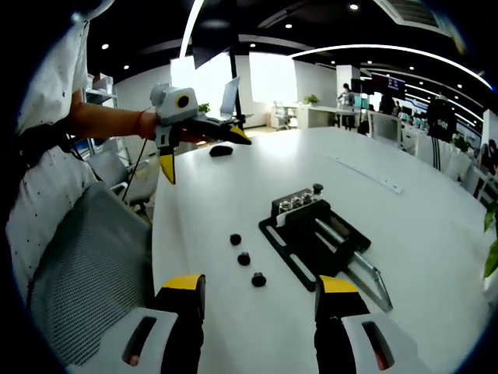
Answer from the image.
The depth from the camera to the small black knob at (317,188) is 26 centimeters.
